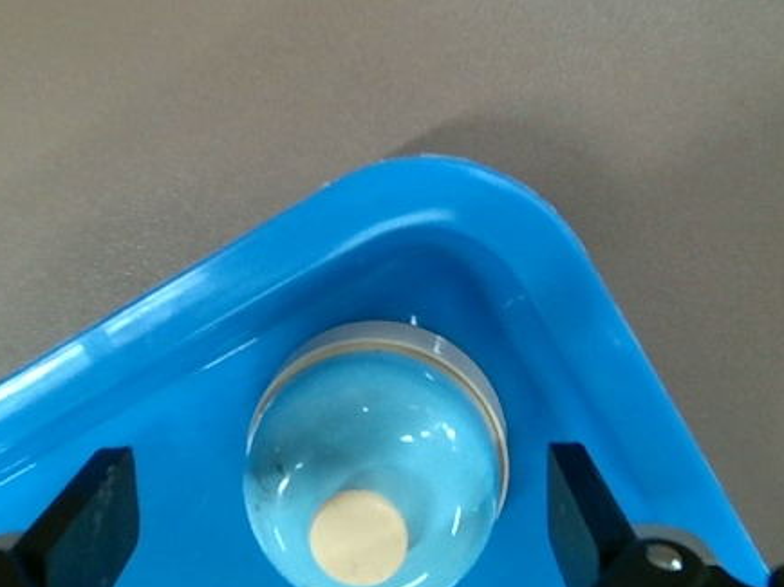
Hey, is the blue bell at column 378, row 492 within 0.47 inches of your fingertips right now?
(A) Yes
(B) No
(B)
